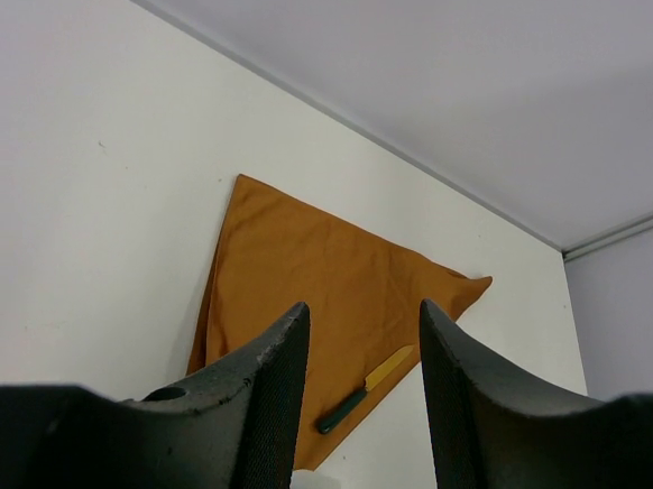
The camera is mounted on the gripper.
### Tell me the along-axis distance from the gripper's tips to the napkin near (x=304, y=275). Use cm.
25.3 centimetres.

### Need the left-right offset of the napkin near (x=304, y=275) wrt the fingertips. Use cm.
Roughly 7.5 centimetres to the left.

